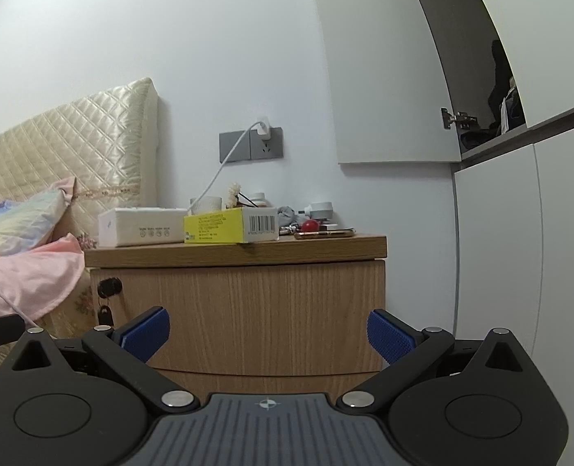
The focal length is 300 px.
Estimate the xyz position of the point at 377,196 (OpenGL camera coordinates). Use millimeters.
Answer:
(239, 95, -780)

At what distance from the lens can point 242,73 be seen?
795 mm

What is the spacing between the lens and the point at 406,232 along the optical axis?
0.777 meters

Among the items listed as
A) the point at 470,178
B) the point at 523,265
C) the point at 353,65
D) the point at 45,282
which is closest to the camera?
the point at 45,282

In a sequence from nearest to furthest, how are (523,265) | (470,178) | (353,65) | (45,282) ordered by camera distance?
(45,282), (523,265), (470,178), (353,65)

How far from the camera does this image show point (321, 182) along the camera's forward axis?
790mm

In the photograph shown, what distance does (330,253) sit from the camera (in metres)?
0.339

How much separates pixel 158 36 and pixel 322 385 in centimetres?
107.2

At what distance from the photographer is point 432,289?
774mm

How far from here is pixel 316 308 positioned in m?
0.348

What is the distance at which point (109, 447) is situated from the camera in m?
0.035

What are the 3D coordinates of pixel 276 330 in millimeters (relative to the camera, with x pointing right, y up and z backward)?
(-12, -116, -351)

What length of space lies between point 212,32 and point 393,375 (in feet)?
3.350

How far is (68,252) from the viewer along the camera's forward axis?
49.8 centimetres

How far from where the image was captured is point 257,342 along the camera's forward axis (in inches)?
13.89

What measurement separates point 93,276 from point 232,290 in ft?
0.682

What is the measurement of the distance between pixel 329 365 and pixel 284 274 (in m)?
0.126

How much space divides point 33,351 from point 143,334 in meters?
0.046

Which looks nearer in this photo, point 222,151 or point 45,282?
point 45,282

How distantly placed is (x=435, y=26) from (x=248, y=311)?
96.9cm

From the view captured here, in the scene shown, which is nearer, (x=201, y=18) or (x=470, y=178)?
(x=470, y=178)

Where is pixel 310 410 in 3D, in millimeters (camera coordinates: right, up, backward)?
(5, -35, -53)

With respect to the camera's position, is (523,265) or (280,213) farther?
(280,213)
